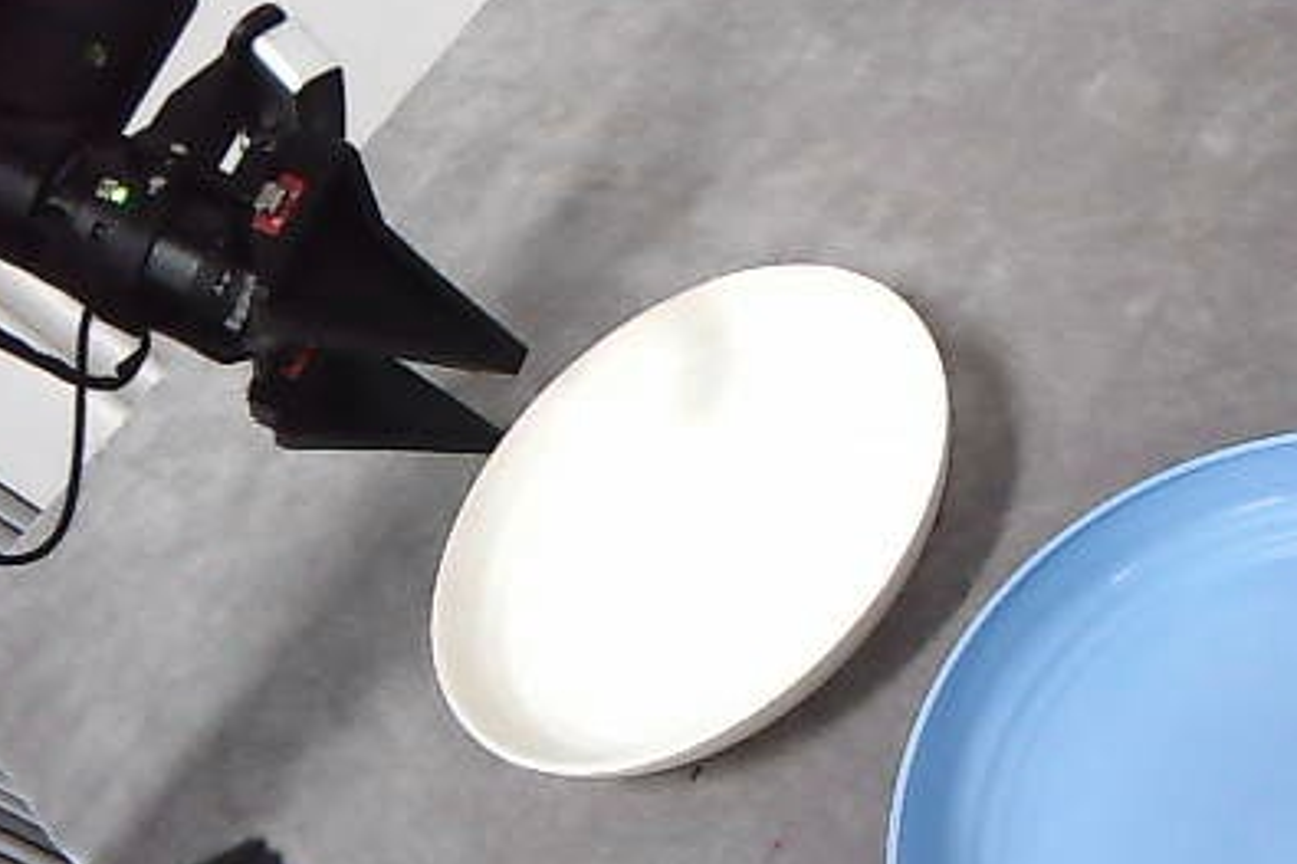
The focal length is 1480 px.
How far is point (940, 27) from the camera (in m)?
0.607
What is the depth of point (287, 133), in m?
0.449
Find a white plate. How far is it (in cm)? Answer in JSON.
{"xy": [694, 523], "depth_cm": 50.5}
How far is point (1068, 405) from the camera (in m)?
0.457
